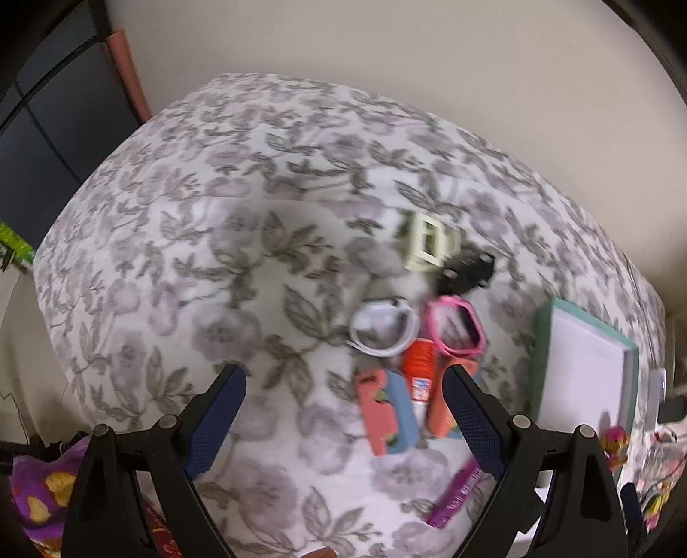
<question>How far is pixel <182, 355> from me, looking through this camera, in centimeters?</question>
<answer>21.3 cm</answer>
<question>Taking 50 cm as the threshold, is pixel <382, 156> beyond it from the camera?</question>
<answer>no</answer>
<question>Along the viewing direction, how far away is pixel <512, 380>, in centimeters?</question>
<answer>20.9 cm</answer>
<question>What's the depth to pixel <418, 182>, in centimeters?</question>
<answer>28.8 cm</answer>
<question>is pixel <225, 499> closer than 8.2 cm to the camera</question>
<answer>no</answer>
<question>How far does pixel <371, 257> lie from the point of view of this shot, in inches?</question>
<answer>10.0 in</answer>
